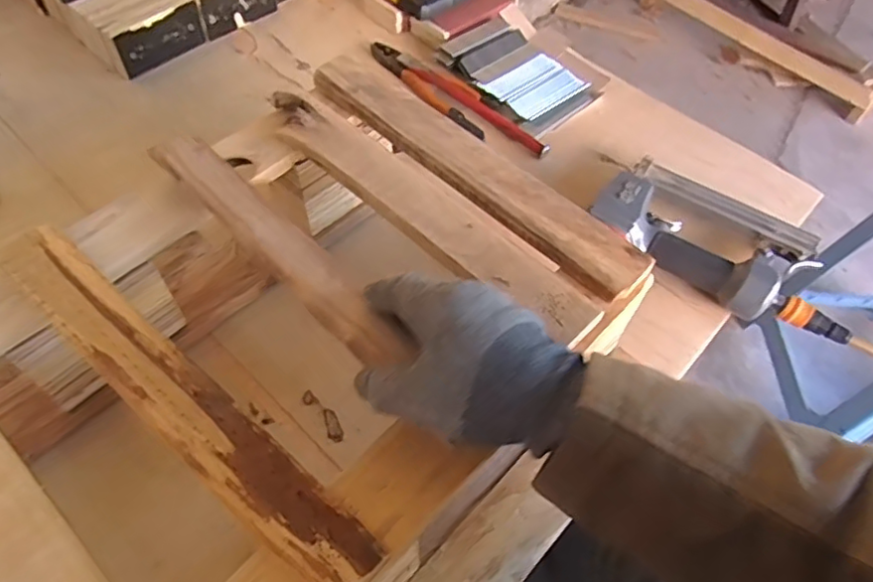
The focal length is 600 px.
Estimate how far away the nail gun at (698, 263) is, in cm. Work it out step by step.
Edges: (591, 204), (785, 300)
True size ~ 22.7 cm
Size in the image = sqrt((785 - 591)**2 + (300 - 204)**2) = 216 px
Depth = focal length * true size / size in the image = 600 * 22.7 / 216 = 63.1 cm
